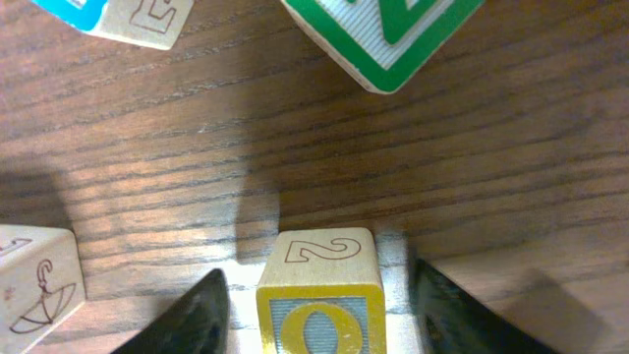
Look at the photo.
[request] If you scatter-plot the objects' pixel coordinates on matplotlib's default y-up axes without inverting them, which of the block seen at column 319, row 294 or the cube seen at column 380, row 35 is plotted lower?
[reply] the cube
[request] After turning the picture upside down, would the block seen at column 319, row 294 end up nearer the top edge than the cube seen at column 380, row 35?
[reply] yes
